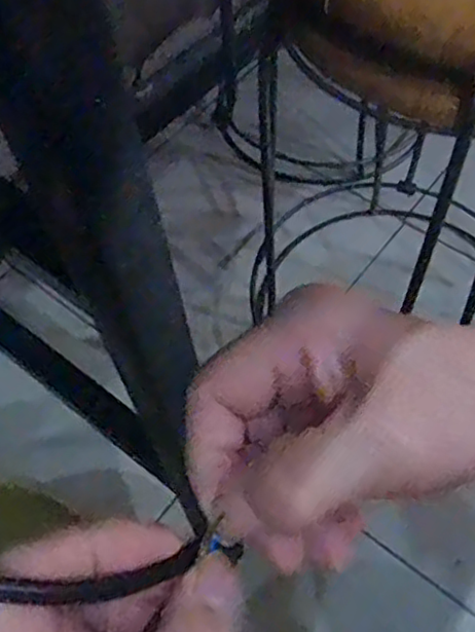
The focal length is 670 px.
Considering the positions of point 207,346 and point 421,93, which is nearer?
point 421,93

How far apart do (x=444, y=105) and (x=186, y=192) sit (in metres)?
0.638

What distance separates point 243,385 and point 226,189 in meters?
0.803

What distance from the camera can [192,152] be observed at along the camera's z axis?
1033 mm

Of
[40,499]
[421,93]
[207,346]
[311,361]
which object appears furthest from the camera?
[207,346]

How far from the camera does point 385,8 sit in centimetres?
36.7

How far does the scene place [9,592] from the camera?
0.573 feet

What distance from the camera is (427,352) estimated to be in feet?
0.696

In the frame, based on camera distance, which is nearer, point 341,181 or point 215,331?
point 215,331

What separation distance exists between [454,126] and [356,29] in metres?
0.086

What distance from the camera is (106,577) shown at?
0.191 meters

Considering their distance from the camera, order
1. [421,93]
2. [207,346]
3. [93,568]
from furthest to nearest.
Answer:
1. [207,346]
2. [421,93]
3. [93,568]

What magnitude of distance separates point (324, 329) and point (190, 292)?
2.235 feet

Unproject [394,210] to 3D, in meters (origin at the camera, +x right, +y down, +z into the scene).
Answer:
(0.222, -0.150, 0.929)

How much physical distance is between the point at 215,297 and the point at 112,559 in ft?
2.328

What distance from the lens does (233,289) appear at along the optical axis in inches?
35.71

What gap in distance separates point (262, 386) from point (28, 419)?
2.132 feet

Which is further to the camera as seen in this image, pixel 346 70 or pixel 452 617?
pixel 452 617

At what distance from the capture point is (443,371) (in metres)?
0.208

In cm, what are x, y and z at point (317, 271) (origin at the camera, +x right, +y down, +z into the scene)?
(10.5, -5.9, 88.0)

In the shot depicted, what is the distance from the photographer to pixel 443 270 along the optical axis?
2.868ft

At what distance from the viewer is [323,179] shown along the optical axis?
0.991 m

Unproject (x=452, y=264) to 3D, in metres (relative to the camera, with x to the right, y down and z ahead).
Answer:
(0.292, -0.070, 0.888)
